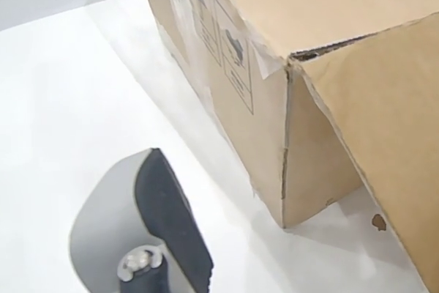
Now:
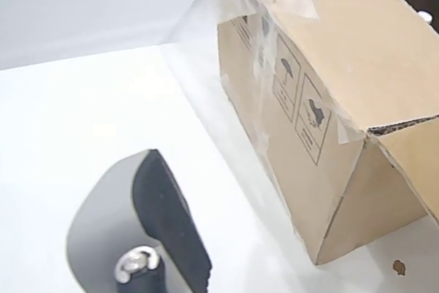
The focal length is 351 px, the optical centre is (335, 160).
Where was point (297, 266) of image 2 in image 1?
[264, 234]
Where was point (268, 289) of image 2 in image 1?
[233, 264]
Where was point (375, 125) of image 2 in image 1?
[301, 49]
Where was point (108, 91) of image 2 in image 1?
[32, 65]
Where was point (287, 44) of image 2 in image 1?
out of view
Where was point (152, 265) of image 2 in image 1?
on the gripper
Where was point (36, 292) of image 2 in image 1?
out of view
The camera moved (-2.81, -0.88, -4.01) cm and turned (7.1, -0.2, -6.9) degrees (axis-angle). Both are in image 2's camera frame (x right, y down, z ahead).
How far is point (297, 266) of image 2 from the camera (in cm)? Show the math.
In image 1: (264, 234)
Lens distortion: small
Corrected for the turn = (264, 234) rotated by (-7.1, 0.2, 6.9) degrees = (252, 271)
Shift in x = 252 - 297 = -45 px
Pixels from centre = 252 - 335 = -83 px
Depth = (focal length * move right - pixels from centre * move ahead) / shift = (351 * (-2.81) - (-83) * (-4.01)) / (-45) = (-986.31 - 332.83) / (-45) = -1319.14 / (-45) = 29.3 cm
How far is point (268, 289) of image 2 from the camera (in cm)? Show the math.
In image 1: (233, 264)
Lens distortion: small
Corrected for the turn = (233, 264) rotated by (-7.1, 0.2, 6.9) degrees = (215, 299)
Shift in x = 215 - 268 = -53 px
Pixels from centre = 215 - 335 = -120 px
Depth = (focal length * move right - pixels from centre * move ahead) / shift = (351 * (-2.81) - (-120) * (-4.01)) / (-53) = (-986.31 - 481.2) / (-53) = -1467.51 / (-53) = 27.7 cm
